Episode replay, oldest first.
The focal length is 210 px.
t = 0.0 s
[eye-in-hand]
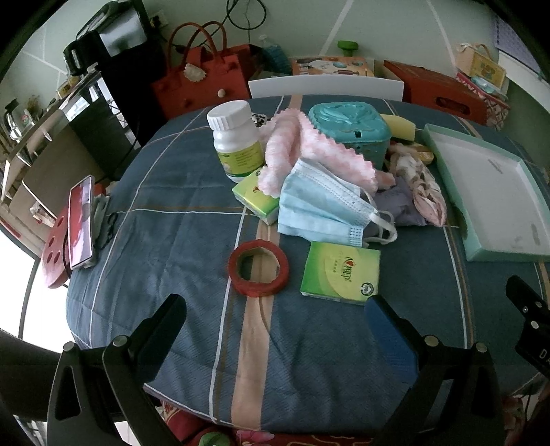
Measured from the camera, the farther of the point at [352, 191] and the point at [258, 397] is the point at [352, 191].
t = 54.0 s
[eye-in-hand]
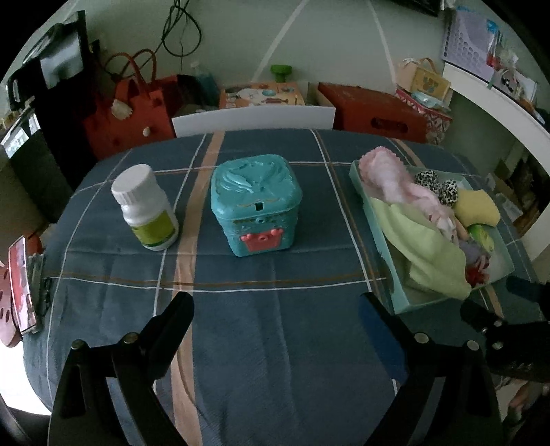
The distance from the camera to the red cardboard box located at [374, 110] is forty-nine centimetres.
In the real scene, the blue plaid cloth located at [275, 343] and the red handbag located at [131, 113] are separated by sixty centimetres, point to point.
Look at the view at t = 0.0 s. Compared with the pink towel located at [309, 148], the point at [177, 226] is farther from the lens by four centimetres.
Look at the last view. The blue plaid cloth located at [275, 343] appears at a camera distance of eighteen centimetres.
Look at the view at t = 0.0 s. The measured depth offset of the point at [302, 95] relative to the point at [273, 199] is eighteen centimetres.
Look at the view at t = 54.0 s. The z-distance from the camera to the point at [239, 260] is twenty-four centimetres.
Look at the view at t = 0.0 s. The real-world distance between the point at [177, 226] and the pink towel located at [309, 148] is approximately nineteen centimetres.
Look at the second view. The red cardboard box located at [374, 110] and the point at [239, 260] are fifty-seven centimetres apart.
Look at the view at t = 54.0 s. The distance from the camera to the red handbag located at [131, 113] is thirty-nine centimetres.
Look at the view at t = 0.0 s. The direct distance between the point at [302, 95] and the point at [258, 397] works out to fifty-seven centimetres.
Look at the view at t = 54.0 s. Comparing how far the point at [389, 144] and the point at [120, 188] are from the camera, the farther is the point at [389, 144].
